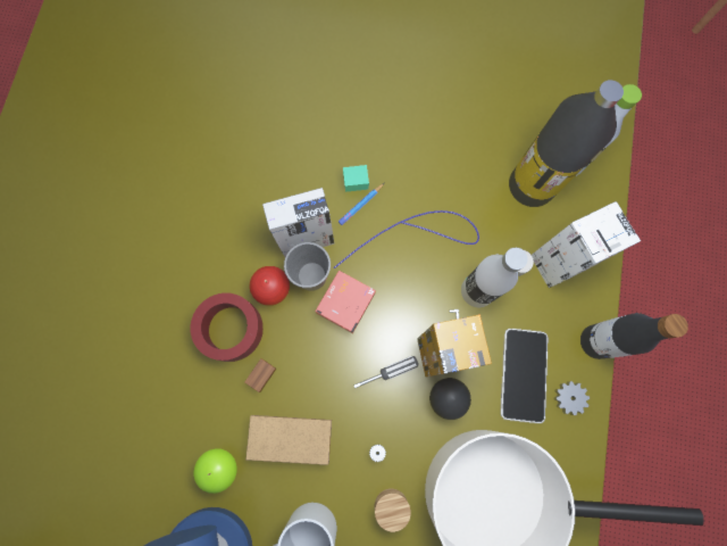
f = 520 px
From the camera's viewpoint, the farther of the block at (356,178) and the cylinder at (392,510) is the block.
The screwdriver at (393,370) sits 87.2cm from the camera.
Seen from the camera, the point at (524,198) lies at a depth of 93.8cm.
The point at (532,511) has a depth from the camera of 84.2cm.
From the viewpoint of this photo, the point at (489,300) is 84.9cm away.
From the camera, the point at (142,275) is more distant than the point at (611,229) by 17.3cm.
